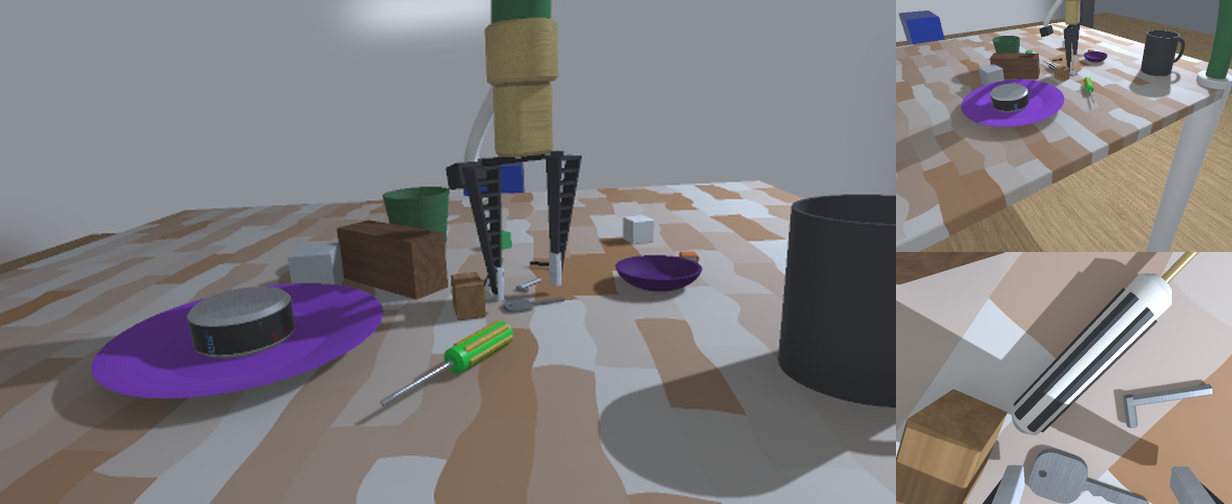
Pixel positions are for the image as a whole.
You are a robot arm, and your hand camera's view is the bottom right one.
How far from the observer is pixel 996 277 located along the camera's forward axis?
9.8cm

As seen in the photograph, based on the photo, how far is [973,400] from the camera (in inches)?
4.30

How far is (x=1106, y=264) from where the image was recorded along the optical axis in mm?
94

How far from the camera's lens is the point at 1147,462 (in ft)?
0.38

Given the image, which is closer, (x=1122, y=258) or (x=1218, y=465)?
(x=1122, y=258)

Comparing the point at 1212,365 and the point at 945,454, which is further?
the point at 1212,365

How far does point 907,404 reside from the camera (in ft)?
0.38

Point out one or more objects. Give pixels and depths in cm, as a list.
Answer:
- screwdriver (1095, 349): 8.8 cm
- block (944, 451): 8.2 cm
- hex key (1160, 397): 10.3 cm

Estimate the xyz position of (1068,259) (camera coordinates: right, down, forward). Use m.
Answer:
(0.002, -0.044, 0.095)

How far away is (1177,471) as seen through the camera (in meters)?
0.10

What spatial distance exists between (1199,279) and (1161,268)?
0.01 m

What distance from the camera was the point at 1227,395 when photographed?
0.345 feet

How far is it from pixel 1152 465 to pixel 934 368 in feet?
0.35

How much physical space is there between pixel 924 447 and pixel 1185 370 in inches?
3.98

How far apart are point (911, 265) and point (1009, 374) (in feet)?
0.17

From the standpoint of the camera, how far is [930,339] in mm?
106

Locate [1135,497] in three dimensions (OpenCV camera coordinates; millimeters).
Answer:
(33, 56, 118)
